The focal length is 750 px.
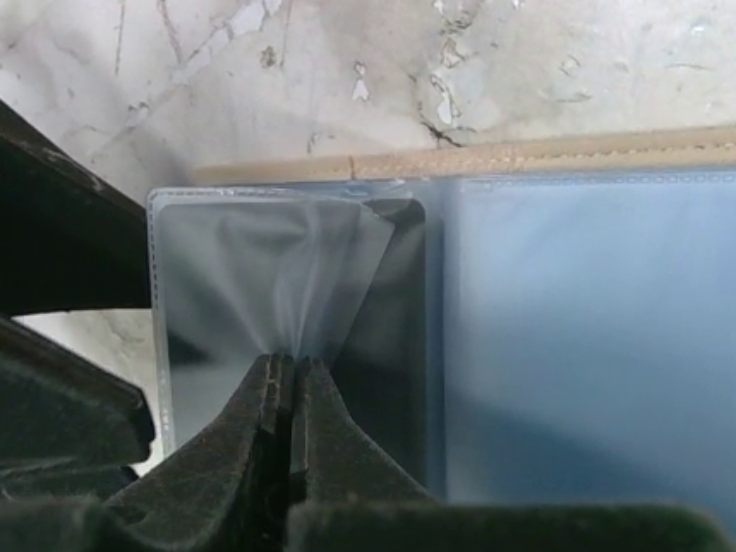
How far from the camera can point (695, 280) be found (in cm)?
12.3

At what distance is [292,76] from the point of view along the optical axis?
180mm

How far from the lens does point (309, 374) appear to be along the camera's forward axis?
12.8 centimetres

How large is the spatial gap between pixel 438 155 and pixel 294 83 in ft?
0.149

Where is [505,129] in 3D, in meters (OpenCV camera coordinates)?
(0.027, -0.029, 0.148)

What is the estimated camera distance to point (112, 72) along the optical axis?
0.227 metres

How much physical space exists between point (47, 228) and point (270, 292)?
56 millimetres

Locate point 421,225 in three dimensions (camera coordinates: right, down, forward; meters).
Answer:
(0.010, -0.010, 0.148)

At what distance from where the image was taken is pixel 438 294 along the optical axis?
150mm

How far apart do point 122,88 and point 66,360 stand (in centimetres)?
12.7

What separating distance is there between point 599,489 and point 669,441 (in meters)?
0.016

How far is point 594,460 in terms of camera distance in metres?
0.135

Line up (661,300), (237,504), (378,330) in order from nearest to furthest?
1. (237,504)
2. (661,300)
3. (378,330)

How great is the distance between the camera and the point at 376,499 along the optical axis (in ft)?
0.255

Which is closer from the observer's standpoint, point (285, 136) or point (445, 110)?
point (445, 110)

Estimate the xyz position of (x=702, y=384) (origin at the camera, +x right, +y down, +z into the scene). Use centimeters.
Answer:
(5.4, 1.8, 12.4)

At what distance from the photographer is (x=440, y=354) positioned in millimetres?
150

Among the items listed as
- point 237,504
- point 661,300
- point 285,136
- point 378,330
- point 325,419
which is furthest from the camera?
point 285,136

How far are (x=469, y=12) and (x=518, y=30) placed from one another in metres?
0.012

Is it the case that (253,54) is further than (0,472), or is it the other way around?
(253,54)

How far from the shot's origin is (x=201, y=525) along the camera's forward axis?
2.65 inches

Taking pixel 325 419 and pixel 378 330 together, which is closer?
pixel 325 419

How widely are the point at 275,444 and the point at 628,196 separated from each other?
7.3 cm
